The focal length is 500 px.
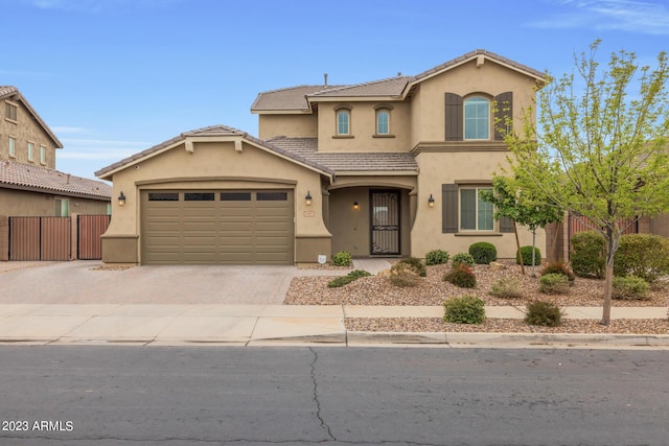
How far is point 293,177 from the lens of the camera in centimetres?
1766

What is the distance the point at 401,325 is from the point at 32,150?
114ft

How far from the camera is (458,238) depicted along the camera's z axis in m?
18.8

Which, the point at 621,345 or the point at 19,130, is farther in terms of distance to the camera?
the point at 19,130

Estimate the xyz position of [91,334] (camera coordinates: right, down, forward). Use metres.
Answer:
(-4.25, 1.96, 8.67)

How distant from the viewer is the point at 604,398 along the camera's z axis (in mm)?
5605

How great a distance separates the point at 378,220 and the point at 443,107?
17.3 feet

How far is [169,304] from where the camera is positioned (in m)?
11.3

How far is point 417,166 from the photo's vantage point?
19.1 metres

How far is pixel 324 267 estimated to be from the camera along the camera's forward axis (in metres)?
17.0

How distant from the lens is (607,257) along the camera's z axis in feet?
31.2

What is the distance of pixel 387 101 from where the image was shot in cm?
2089

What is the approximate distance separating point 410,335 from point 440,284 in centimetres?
495

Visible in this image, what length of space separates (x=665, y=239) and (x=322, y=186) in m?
11.0

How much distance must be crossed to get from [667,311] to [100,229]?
63.8ft

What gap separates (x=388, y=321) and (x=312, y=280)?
498 cm

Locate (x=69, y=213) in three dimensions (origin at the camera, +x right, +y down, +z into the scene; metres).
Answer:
(-14.86, -0.53, 27.81)

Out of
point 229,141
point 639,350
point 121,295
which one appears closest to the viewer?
point 639,350

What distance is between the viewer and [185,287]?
1333 cm

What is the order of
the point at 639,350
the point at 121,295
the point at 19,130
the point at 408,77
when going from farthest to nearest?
1. the point at 19,130
2. the point at 408,77
3. the point at 121,295
4. the point at 639,350

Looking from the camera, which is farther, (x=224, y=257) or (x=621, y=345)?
(x=224, y=257)

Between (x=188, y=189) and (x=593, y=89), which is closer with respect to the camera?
(x=593, y=89)

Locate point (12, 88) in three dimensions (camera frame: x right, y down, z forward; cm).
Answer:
(-2037, -852, 3133)
